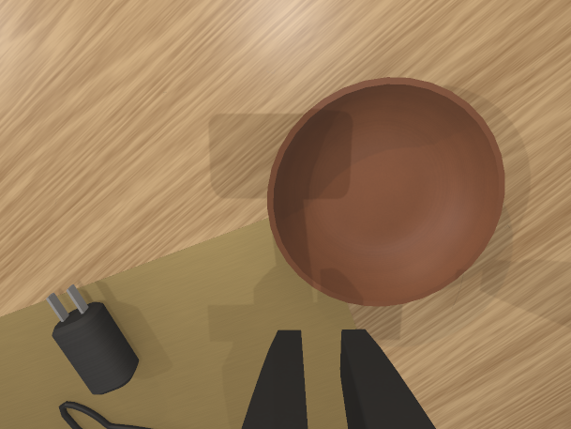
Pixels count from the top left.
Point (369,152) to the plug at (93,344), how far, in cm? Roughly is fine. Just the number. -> 18
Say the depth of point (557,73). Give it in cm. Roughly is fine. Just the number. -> 21
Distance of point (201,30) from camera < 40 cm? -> Yes.
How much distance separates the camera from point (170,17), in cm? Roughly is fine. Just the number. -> 21
